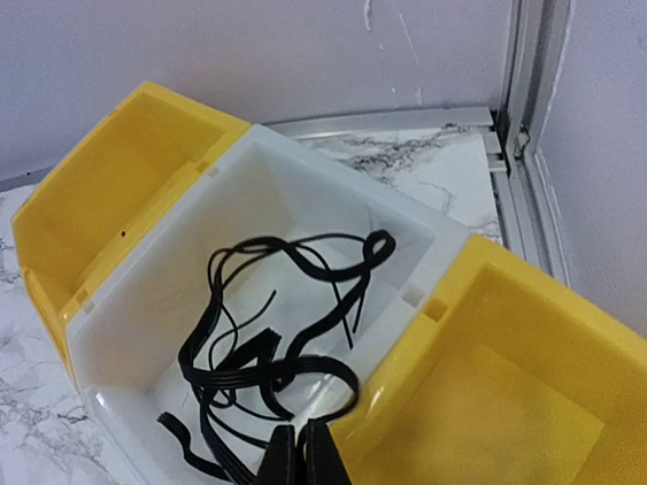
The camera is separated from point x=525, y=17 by 21 centimetres.
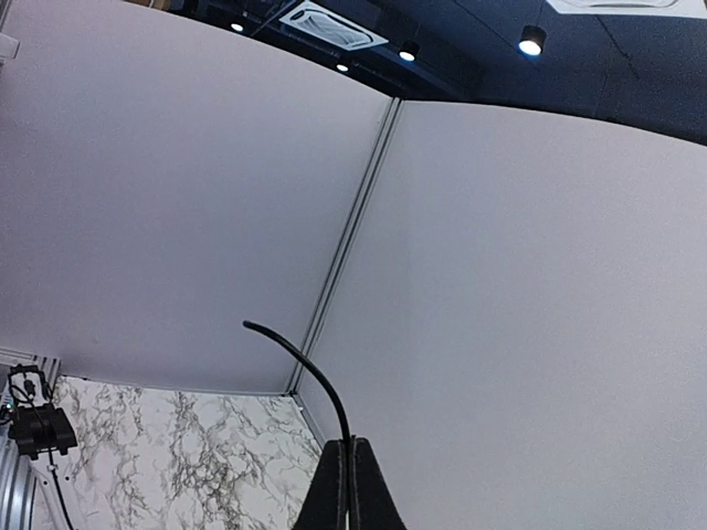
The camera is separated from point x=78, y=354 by 86 centimetres.
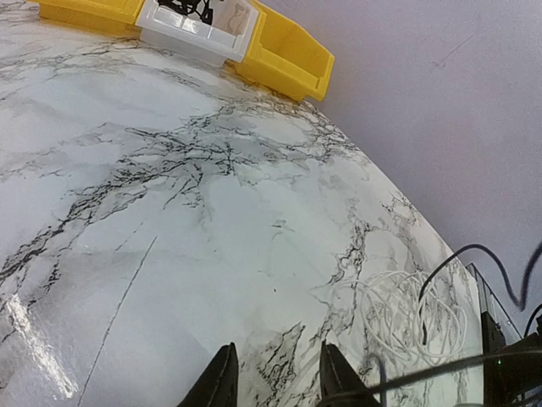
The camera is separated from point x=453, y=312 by 25 centimetres.
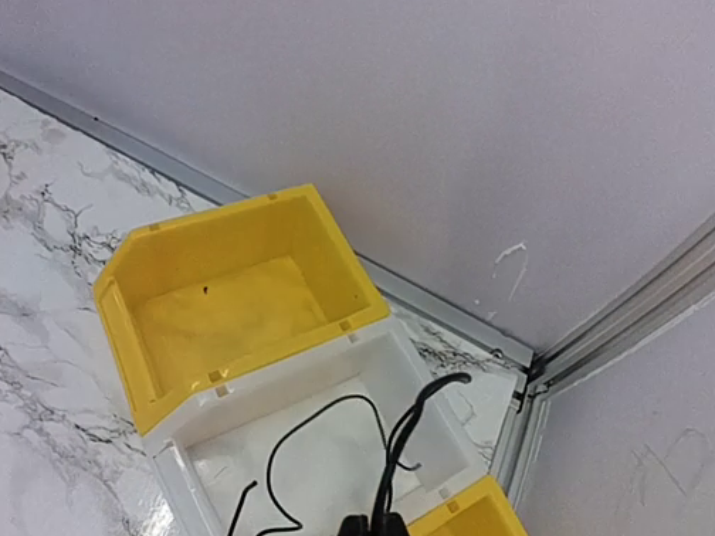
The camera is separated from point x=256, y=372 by 28 centimetres.
